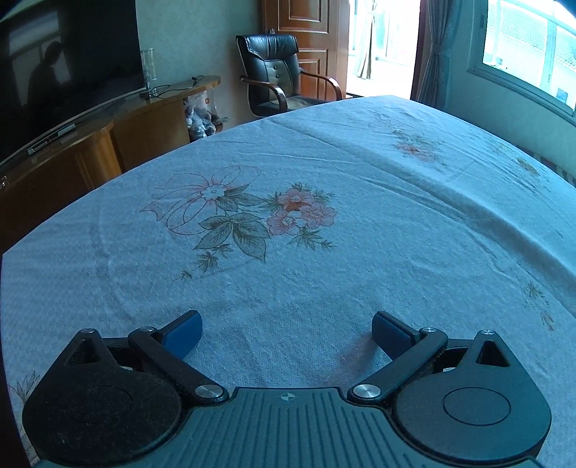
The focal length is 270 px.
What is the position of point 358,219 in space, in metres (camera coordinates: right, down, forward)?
(0.058, -0.024, 0.214)

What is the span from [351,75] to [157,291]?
403.7cm

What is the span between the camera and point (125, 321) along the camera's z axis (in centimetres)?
14.1

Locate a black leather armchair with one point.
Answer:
(277, 79)

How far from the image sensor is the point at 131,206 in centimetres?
22.4

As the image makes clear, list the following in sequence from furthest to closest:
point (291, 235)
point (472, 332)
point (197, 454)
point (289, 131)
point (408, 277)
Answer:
point (289, 131)
point (291, 235)
point (408, 277)
point (472, 332)
point (197, 454)

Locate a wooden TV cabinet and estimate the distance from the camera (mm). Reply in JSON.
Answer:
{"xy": [90, 144], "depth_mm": 752}

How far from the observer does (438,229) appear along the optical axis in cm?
20.7

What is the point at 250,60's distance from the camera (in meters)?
1.295

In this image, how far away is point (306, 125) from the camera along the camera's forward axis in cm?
35.1

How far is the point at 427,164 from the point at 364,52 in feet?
12.454

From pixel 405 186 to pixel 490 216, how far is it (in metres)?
0.097

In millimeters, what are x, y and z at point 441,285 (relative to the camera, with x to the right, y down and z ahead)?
(108, 26, 167)

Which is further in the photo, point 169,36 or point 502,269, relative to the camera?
point 169,36

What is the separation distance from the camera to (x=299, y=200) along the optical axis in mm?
230

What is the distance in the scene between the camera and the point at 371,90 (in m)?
2.953

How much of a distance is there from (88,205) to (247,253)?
7.74 inches

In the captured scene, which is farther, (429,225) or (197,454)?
(429,225)

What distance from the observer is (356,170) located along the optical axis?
267 mm
